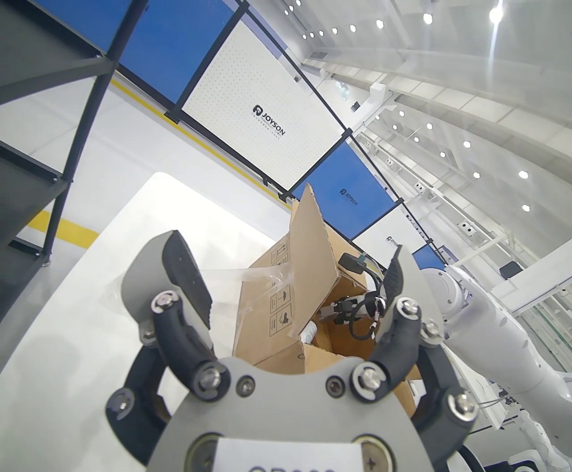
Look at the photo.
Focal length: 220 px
Tell me if the box at <268, 303> is nearer to the camera than 0.6 metres. Reply YES or NO.
YES
Quick check: how far is the box at <268, 303> from point <253, 335>? Give it in meters.
0.06 metres
How far away from the viewer does point <430, 51> sit? Give it in meters.
5.47 metres
Say the depth of point <464, 82>. Give it in meters.
5.37 metres
